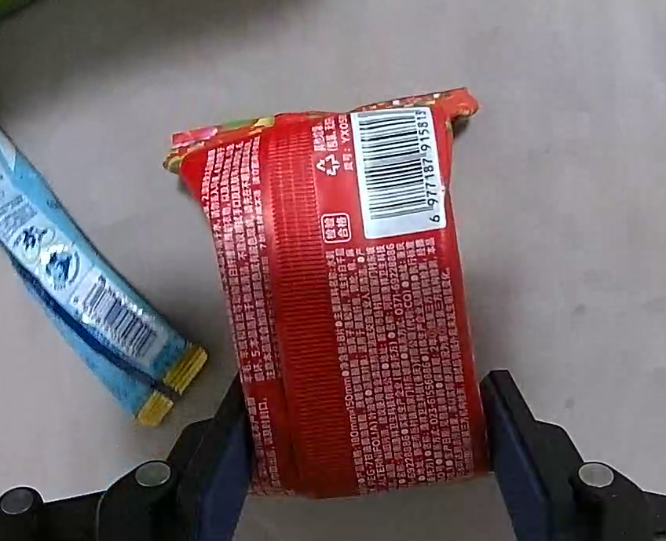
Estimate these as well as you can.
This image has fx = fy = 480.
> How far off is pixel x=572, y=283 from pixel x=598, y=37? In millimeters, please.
73
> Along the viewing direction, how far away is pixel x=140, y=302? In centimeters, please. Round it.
14
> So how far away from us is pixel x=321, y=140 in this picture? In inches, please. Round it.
4
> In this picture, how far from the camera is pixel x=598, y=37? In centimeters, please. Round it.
11
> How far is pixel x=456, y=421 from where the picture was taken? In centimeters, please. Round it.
10
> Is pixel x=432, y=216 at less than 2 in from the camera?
no
